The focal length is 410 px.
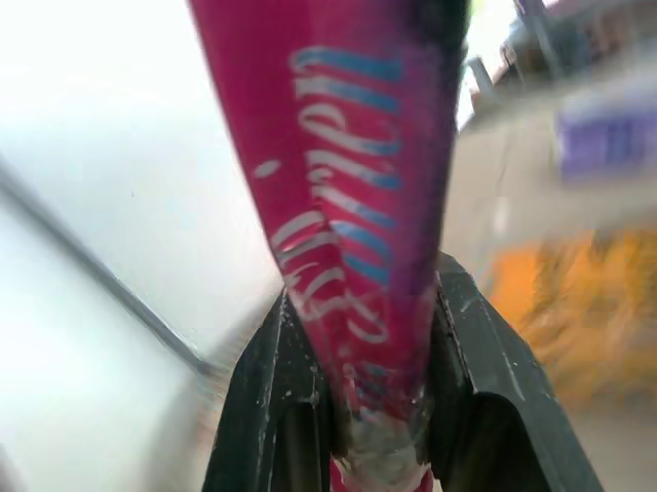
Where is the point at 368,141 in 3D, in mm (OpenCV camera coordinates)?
(6, -15, 58)

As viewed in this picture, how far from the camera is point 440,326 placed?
0.065 meters

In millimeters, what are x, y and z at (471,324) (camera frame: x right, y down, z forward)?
(23, 12, 64)

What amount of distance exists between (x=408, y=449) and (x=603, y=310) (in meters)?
0.290

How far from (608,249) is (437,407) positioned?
341 millimetres

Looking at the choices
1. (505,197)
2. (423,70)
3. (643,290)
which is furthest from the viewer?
(505,197)

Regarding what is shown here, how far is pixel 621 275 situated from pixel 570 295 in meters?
0.038

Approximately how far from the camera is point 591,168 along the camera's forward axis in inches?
17.90

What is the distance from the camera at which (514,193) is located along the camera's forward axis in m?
0.514

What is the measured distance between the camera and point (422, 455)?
0.216 ft

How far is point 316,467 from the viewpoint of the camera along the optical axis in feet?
0.198

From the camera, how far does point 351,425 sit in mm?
64

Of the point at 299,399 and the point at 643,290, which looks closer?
the point at 299,399

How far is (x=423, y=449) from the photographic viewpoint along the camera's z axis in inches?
2.57

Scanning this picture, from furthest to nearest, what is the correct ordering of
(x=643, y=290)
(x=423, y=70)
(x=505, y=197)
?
1. (x=505, y=197)
2. (x=643, y=290)
3. (x=423, y=70)

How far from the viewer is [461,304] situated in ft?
0.222

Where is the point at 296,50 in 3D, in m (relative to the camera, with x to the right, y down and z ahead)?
(-0.004, -0.026, 0.054)

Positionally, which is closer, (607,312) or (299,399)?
(299,399)

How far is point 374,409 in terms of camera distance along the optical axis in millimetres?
62

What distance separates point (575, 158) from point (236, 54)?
0.507 metres

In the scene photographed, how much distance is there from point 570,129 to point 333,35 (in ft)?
1.668

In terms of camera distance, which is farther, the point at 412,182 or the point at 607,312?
the point at 607,312

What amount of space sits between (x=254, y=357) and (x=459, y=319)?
0.109 feet
